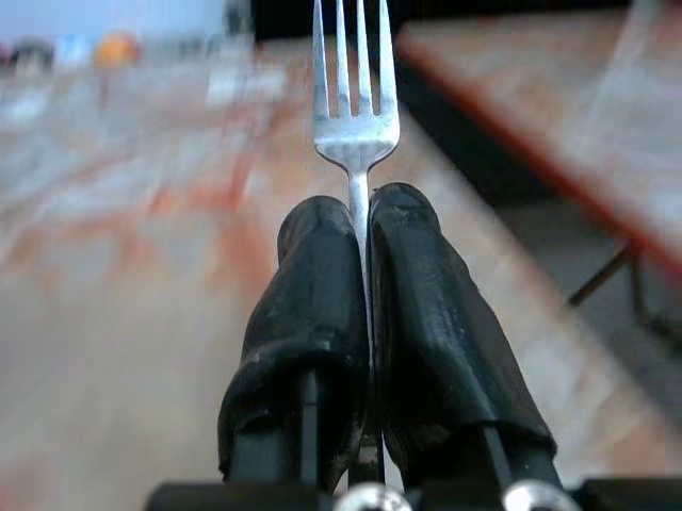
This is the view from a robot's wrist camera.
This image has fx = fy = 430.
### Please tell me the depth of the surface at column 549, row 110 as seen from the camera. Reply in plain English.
From the lens, the surface at column 549, row 110 is about 44.1 cm away.

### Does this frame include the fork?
yes

